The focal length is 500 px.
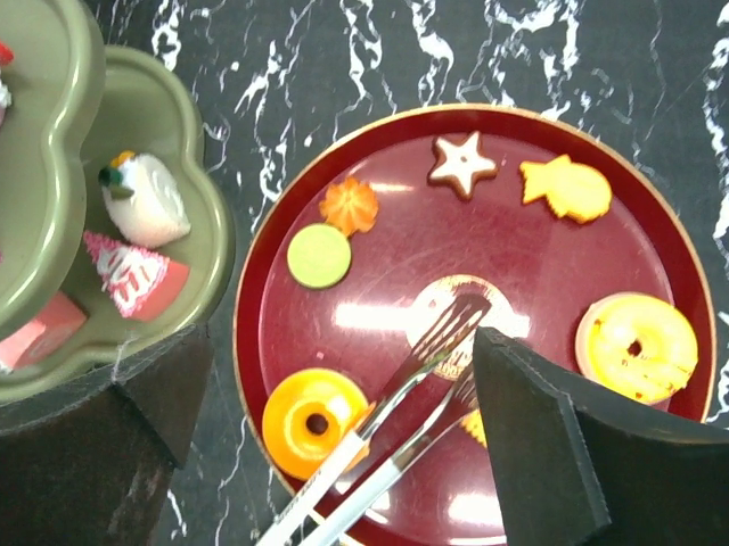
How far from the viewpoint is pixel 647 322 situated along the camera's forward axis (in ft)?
0.98

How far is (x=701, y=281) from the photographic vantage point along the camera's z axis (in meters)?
0.30

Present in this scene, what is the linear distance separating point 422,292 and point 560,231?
0.344ft

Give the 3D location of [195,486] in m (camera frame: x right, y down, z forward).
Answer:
(-0.116, 0.147, 0.337)

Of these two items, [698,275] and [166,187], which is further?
[166,187]

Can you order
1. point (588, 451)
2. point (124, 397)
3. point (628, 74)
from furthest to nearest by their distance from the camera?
point (628, 74)
point (124, 397)
point (588, 451)

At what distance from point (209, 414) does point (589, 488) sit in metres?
0.31

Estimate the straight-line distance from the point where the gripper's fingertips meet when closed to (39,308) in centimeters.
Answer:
16.9

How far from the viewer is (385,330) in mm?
340

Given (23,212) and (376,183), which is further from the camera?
(376,183)

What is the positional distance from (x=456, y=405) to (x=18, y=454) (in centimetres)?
28.8

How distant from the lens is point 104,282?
32.9 cm

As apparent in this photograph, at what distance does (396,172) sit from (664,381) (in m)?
0.22

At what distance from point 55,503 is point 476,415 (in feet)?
0.91

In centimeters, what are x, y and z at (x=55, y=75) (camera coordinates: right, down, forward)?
(-15.8, -10.1, 25.0)

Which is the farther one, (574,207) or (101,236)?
(101,236)

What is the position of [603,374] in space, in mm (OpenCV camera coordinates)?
(144, 62, 297)

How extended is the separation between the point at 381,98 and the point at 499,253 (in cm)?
14.8

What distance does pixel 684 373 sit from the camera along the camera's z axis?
290 mm

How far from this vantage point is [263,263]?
348mm

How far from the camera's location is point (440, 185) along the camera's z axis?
35.5cm

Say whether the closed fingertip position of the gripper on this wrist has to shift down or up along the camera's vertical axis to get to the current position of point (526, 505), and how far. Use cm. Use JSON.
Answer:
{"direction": "down", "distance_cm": 3.0}

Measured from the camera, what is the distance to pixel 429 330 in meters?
0.34

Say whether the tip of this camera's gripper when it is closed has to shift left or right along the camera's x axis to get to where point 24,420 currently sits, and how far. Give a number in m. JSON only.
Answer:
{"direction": "left", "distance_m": 0.045}

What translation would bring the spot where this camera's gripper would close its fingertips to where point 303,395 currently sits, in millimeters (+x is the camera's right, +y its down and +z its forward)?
(-30, 57, 158)

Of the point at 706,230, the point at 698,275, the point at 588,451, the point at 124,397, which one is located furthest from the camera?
the point at 706,230

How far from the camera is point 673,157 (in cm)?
34.6
